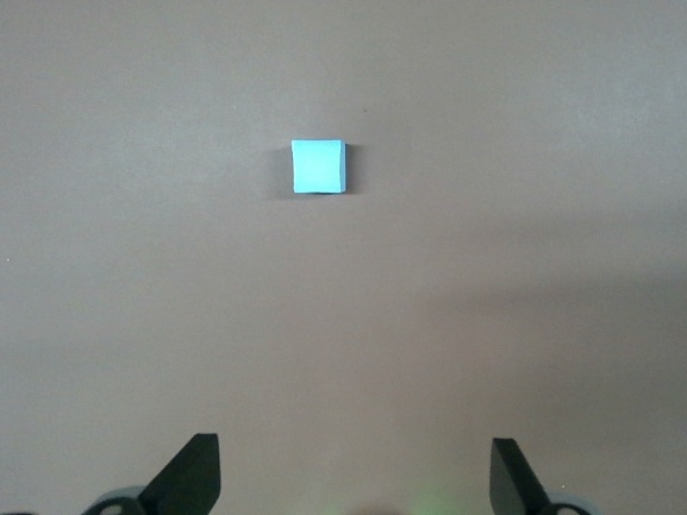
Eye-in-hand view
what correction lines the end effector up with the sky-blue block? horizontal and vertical 6.9 centimeters to the left, then 18.3 centimeters up
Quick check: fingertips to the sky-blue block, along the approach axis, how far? 40.1 centimeters
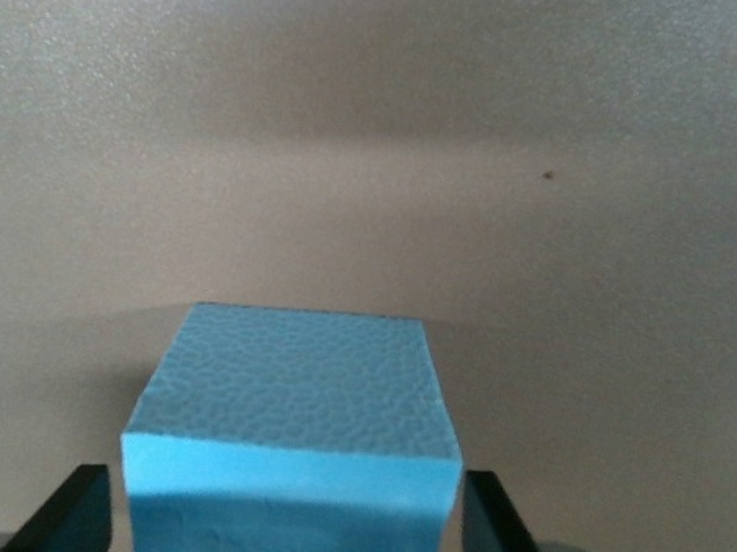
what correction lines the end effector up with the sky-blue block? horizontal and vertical 0.5 centimeters to the right, then 3.9 centimeters up
